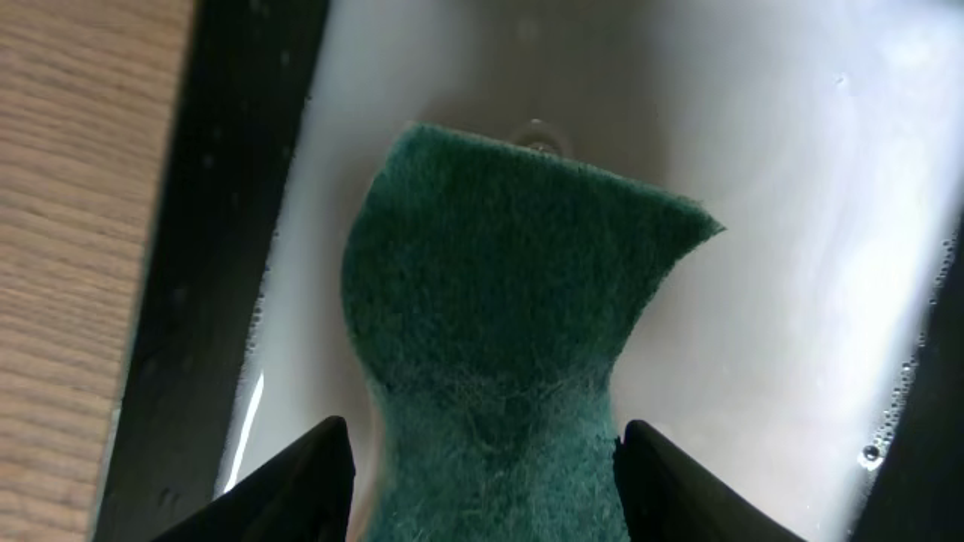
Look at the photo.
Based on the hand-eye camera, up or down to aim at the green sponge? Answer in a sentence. I'd say up.
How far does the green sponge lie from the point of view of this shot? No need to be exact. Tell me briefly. 9 cm.
